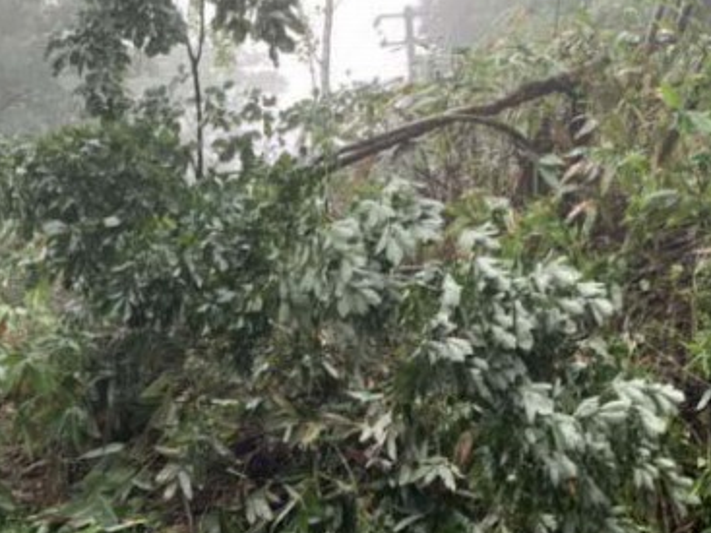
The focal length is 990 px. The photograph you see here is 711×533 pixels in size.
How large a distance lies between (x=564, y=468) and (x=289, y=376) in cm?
221

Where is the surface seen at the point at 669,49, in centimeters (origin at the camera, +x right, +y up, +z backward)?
(253, 177, -826)

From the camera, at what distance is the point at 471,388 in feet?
17.3

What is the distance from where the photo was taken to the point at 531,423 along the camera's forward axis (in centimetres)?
509

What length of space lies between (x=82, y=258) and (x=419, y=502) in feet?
9.05

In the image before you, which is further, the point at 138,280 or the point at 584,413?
the point at 138,280

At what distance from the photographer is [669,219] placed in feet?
22.0

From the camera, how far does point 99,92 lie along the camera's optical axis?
7.05m

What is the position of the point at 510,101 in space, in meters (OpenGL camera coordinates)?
(1.28, 1.39, -8.42)

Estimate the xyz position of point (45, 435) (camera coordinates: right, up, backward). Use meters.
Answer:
(-2.25, -1.22, -7.04)

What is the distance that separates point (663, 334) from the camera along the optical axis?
21.0 feet

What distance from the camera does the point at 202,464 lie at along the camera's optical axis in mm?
6157

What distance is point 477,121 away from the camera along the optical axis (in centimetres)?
839

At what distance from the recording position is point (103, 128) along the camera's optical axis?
6770 millimetres

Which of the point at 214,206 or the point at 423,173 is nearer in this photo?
the point at 214,206

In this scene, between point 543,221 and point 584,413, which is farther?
point 543,221

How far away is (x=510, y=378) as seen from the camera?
527 cm

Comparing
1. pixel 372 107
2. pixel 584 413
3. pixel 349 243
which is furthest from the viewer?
pixel 372 107

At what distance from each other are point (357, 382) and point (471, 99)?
3.36 meters

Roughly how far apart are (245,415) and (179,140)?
205cm

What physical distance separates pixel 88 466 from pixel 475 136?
4.40 m

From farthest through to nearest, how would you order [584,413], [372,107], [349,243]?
1. [372,107]
2. [349,243]
3. [584,413]

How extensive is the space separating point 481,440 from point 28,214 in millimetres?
3454
